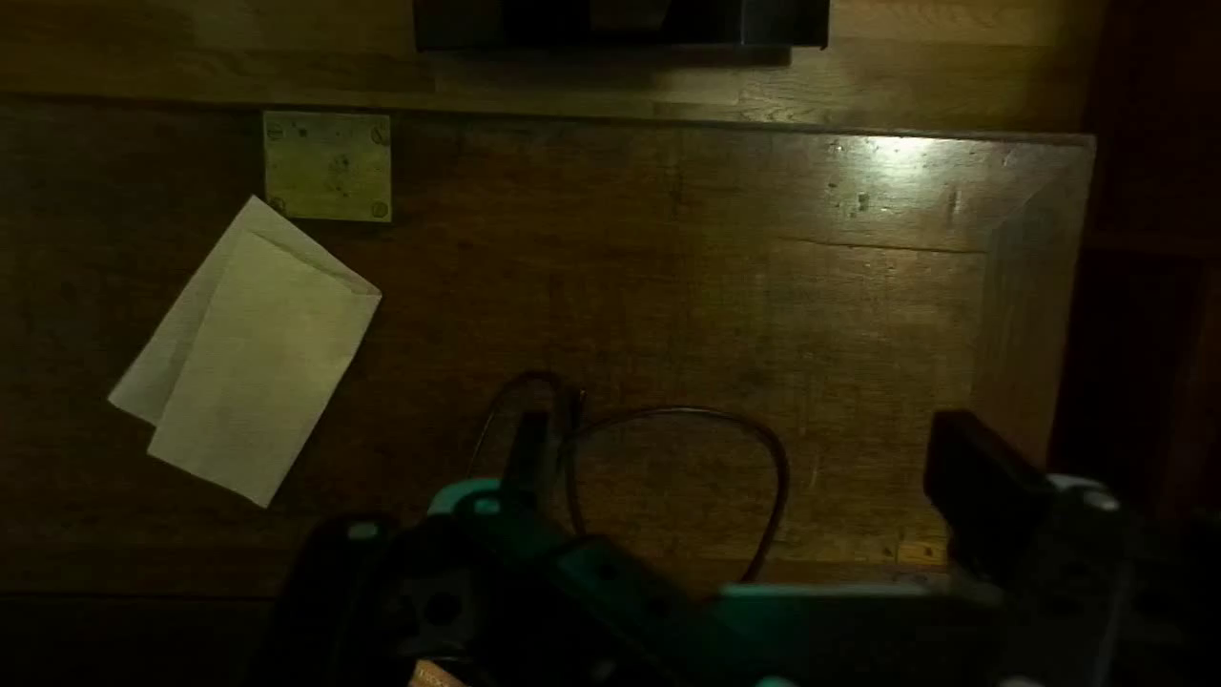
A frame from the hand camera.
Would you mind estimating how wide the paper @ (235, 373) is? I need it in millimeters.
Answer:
Around 116 mm across.
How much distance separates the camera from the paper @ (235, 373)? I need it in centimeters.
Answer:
I'd estimate 46.6 cm.
